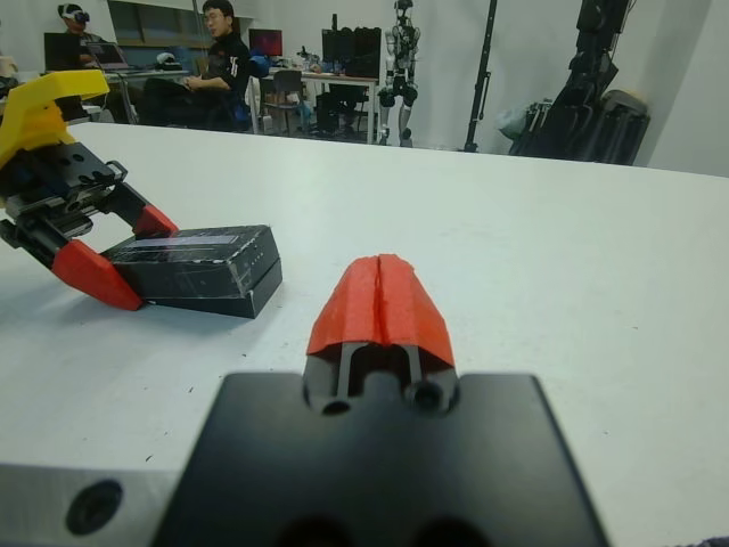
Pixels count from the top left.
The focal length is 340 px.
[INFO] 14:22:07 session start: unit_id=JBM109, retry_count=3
- What is the depth value of the point at x=591, y=98 in metres?
- About 1.392 m
- Find the depth of the point at x=156, y=226. (in metres)
- About 0.247 m
- Could you estimate how far the point located at x=234, y=299 is from the camera in metres?
- About 0.213 m
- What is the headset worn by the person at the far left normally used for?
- It is normally used for viewing virtual reality or for controlling things remotely.
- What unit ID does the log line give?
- JBM109
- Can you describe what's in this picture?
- A closed gripper with red tips points across a white table while another gripper at the left holds a black box, with people, desks and a humanoid robot in the background.
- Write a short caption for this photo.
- Robot grippers with red fingertips work at a white table in a busy lab.
